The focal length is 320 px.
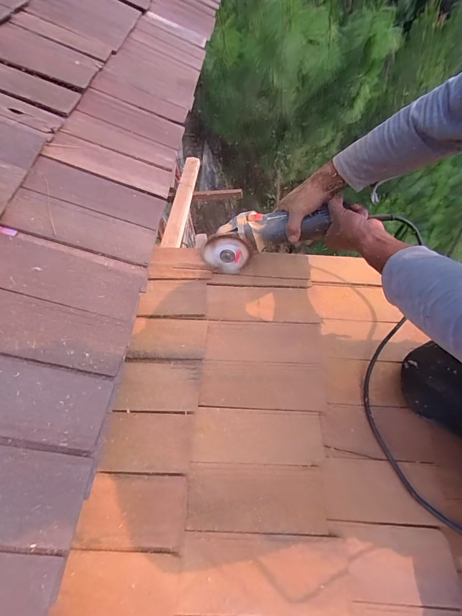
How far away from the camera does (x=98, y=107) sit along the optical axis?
2.095 ft

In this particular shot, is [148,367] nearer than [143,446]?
No

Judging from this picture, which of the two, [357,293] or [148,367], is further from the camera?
[357,293]

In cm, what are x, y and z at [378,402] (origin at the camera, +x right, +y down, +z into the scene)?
(24.1, 15.4, 52.4)

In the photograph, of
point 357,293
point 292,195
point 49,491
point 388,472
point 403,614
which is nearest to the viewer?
point 49,491

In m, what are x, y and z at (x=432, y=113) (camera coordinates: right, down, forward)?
(0.263, -0.254, 0.413)

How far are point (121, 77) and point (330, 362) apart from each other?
758 millimetres

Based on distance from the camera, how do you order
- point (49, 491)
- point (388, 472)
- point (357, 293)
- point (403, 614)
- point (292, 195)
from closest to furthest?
1. point (49, 491)
2. point (403, 614)
3. point (388, 472)
4. point (292, 195)
5. point (357, 293)

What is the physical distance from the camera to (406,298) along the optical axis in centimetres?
40.1

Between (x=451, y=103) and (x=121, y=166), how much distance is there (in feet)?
1.663

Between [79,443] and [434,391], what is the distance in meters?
0.450

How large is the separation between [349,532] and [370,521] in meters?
0.034

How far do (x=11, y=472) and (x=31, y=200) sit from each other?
360 mm

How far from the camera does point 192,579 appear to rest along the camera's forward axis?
393mm

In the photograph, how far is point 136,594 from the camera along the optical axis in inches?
14.95

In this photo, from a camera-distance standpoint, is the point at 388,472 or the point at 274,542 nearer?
the point at 274,542

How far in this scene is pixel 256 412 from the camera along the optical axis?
1.690ft

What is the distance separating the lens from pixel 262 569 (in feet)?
1.305

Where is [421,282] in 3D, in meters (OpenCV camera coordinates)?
(0.232, -0.031, 0.387)

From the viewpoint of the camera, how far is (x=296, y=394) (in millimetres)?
528

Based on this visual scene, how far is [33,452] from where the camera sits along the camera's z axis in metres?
0.321

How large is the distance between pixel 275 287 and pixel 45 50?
66.3 centimetres

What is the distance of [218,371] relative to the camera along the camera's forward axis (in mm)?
544
